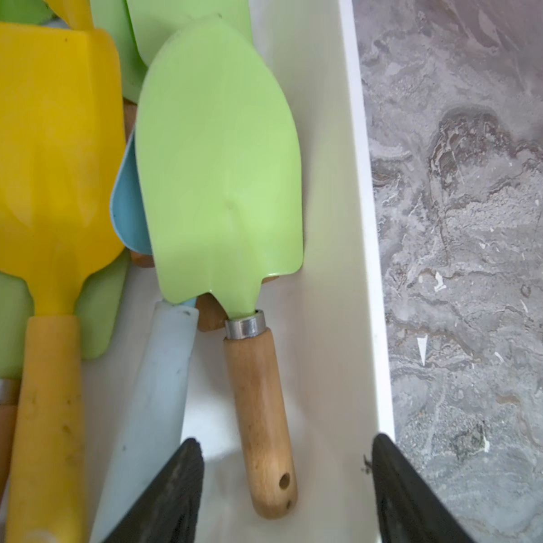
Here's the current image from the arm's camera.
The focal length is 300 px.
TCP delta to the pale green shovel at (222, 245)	left 3 centimeters, then up 4 centimeters, then forward 6 centimeters
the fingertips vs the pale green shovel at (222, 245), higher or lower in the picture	lower
